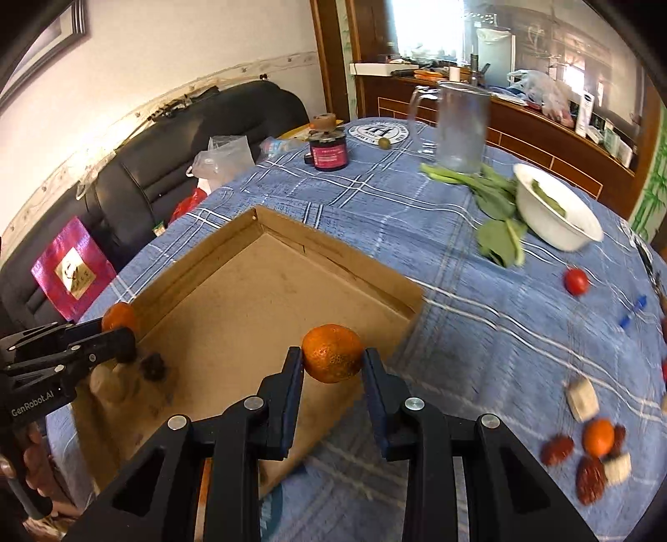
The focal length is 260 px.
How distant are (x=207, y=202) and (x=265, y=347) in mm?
266

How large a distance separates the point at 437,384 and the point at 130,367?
28.0cm

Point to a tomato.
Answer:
(576,282)

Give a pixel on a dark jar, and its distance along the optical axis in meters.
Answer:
(328, 148), 0.339 meters

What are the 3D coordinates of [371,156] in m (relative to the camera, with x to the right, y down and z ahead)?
(0.070, -0.220, 0.387)

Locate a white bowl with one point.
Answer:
[555, 211]

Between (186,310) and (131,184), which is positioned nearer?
(186,310)

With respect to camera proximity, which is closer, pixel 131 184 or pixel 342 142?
pixel 342 142

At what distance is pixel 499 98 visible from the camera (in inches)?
20.10

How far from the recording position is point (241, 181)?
0.367m

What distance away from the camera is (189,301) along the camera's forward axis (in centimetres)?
23.6

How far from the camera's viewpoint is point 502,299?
19.6 centimetres

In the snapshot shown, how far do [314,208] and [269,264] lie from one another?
0.080 m

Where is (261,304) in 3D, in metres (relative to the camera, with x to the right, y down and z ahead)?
(-0.061, 0.015, 0.223)

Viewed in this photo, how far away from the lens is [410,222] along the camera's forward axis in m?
0.263

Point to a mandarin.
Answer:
[598, 437]

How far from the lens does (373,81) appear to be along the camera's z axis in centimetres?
84.3

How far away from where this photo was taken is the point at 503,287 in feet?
0.664

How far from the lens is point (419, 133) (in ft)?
1.423

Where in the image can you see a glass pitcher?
[461, 127]

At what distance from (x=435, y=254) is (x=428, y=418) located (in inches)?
7.57

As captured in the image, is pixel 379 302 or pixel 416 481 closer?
pixel 416 481
